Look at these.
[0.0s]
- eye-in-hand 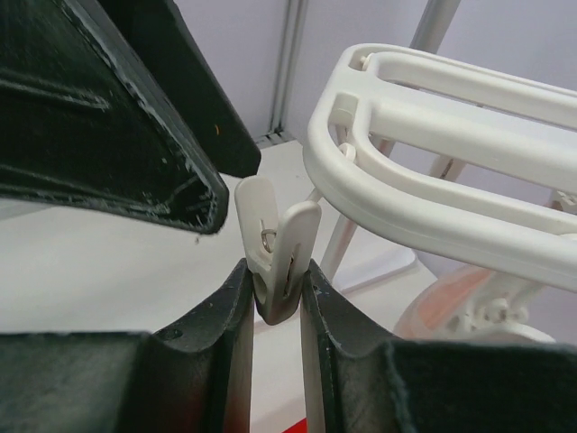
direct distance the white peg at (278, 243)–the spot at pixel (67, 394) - 8 centimeters
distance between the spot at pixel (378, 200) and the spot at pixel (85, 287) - 50 centimeters
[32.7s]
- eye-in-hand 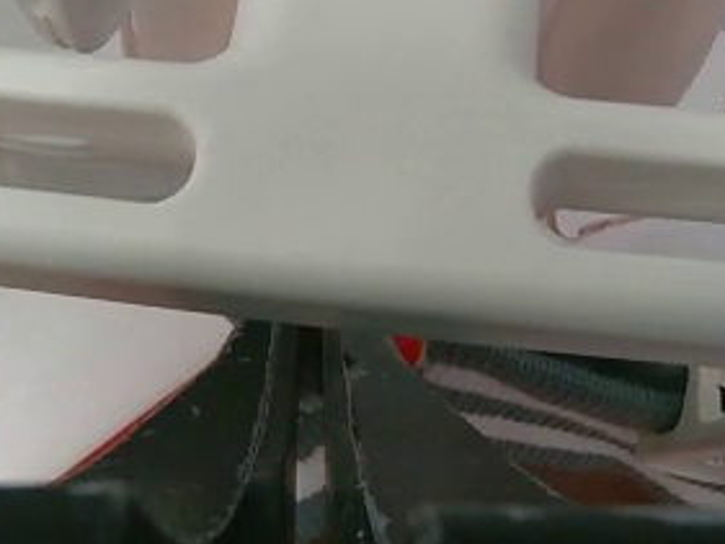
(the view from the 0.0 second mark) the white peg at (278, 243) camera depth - 11 centimeters
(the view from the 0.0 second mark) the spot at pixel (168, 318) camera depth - 47 centimeters
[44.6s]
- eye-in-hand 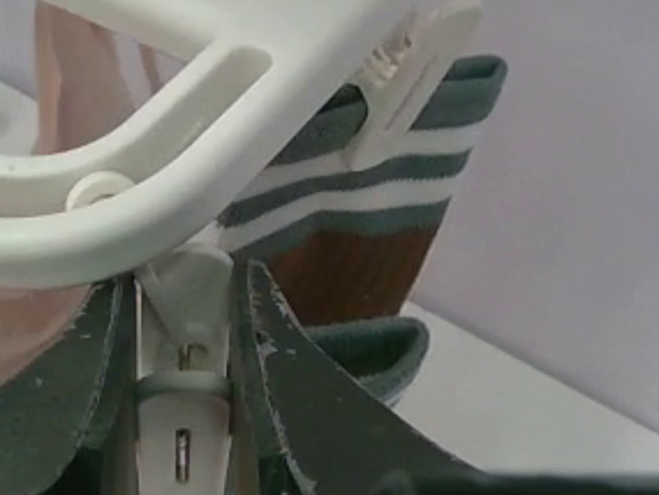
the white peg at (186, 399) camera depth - 13 centimeters
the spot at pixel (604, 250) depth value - 51 centimeters
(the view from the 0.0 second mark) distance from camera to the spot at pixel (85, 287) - 48 centimeters
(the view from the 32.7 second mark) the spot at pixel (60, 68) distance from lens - 8 centimeters
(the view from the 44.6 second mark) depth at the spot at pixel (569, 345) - 58 centimeters
